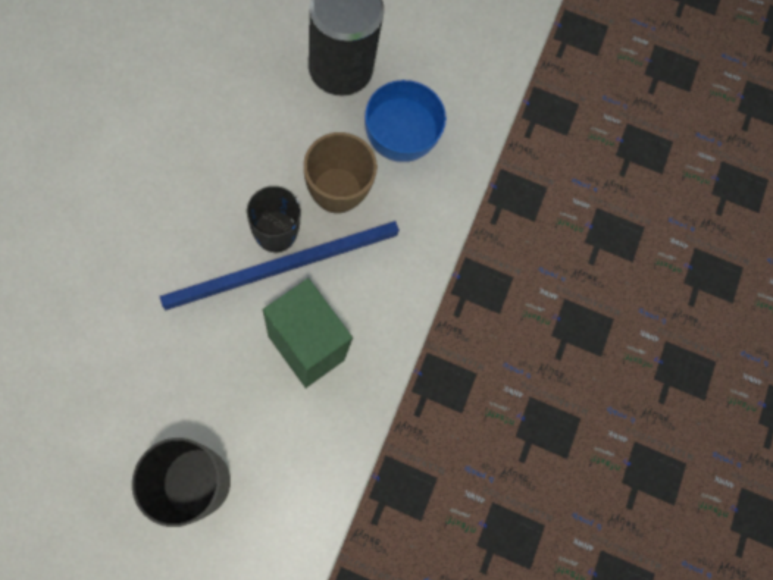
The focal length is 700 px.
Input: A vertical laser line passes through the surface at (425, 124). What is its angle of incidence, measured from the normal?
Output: 1°
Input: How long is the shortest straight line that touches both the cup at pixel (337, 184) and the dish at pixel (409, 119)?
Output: 24 mm
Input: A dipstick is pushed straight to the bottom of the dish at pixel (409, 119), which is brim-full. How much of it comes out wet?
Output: 29 mm
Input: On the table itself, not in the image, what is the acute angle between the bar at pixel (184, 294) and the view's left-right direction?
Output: 21°
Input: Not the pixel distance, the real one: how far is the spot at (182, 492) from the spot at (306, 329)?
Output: 212 mm
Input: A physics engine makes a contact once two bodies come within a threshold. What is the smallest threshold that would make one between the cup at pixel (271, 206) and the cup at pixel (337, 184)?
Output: 18 mm
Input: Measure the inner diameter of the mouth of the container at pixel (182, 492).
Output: 65 mm
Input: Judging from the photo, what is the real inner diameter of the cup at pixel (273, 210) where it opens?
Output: 50 mm
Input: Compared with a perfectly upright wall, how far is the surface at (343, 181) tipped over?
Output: 90°
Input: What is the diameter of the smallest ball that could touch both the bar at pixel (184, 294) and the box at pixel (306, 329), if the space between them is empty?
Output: 45 mm
